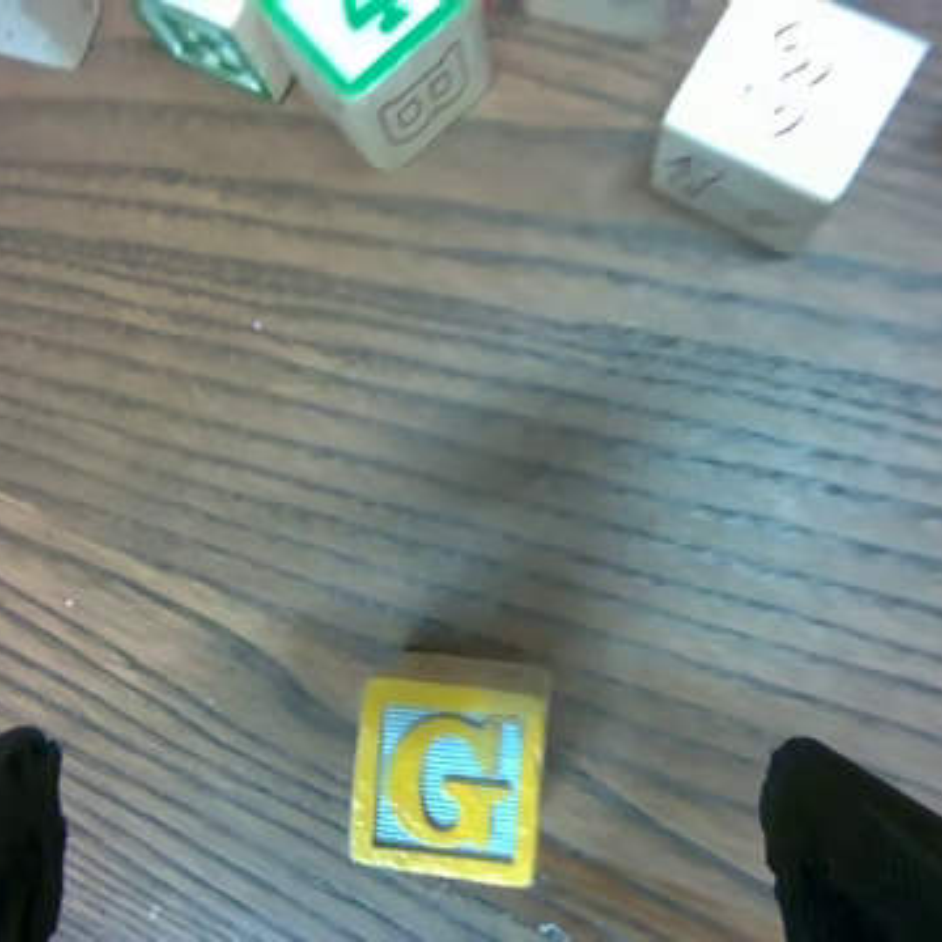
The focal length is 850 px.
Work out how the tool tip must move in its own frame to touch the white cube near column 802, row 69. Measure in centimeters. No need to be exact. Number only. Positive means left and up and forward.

[-6, 7, 8]

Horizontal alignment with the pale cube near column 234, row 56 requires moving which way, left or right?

left

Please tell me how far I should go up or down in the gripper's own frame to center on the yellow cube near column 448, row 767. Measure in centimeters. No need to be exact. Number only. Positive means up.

-3

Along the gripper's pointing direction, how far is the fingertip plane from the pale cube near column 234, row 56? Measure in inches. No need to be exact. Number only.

4

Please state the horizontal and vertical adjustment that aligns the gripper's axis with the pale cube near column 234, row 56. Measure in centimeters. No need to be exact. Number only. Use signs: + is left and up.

[4, 8]

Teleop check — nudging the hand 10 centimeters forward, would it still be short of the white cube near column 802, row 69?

No.

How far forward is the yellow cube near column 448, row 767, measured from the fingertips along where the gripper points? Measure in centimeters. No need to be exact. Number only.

3

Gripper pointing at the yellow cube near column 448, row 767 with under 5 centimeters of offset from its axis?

Yes.

